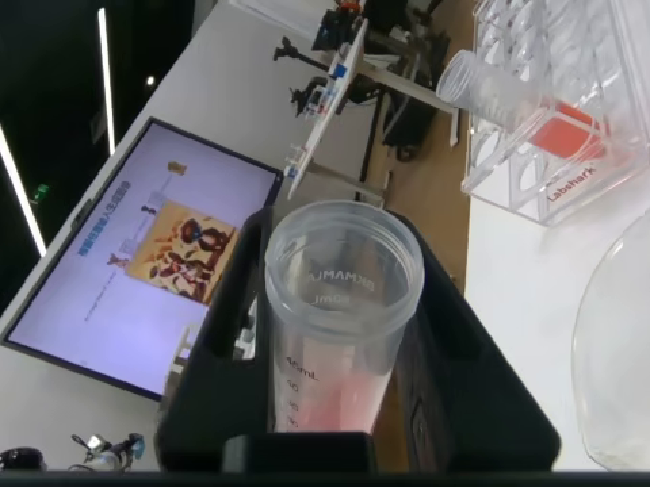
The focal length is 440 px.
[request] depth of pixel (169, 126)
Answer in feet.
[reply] 11.1 feet from the camera.
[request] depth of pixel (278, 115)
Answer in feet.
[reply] 13.9 feet from the camera.
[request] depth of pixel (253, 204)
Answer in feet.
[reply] 10.7 feet from the camera.
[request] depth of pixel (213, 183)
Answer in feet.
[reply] 10.7 feet from the camera.
